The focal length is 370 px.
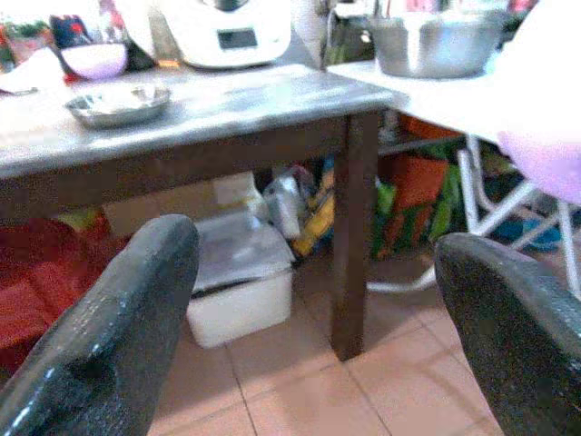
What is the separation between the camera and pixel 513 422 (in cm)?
6.9

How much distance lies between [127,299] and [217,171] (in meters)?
0.529

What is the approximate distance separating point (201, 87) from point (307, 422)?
79.0 cm

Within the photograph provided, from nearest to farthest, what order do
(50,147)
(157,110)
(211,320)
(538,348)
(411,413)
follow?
(538,348)
(50,147)
(157,110)
(411,413)
(211,320)

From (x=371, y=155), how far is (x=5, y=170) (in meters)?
0.550

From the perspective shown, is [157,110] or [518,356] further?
[157,110]

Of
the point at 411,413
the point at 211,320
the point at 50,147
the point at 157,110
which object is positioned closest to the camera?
the point at 50,147

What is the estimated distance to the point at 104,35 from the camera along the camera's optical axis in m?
0.951

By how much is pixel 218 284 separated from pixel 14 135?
55.7 centimetres

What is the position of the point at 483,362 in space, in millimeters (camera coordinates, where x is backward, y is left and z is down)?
(-79, -41, 32)

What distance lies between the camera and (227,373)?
987 mm

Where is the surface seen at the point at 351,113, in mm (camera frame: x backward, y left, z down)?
(-619, -101, -172)

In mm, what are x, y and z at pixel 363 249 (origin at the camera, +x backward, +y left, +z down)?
(-801, -156, 72)

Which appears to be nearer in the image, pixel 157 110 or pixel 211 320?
pixel 157 110

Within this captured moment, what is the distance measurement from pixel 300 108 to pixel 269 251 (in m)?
0.514

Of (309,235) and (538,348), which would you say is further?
(309,235)

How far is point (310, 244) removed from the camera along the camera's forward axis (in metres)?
1.160

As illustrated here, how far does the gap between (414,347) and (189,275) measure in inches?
41.76

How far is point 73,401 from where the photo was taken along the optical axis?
0.172 ft

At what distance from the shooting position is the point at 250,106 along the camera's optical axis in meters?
0.582

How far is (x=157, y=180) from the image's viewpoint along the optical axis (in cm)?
54.6

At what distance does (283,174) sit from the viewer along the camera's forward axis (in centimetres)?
123.1

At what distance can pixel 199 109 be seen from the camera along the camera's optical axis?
0.587 metres
